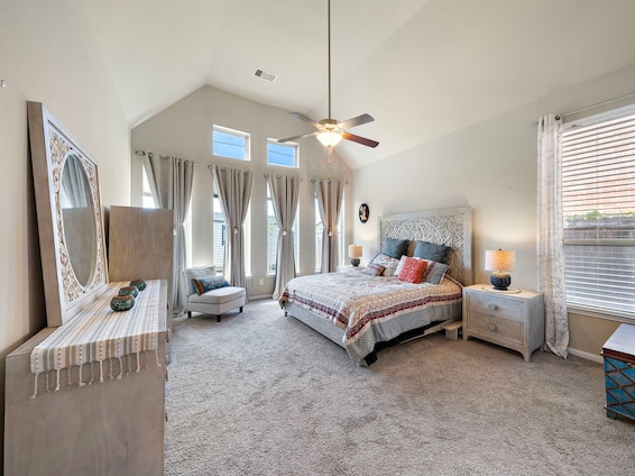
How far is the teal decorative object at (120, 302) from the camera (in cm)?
154.6
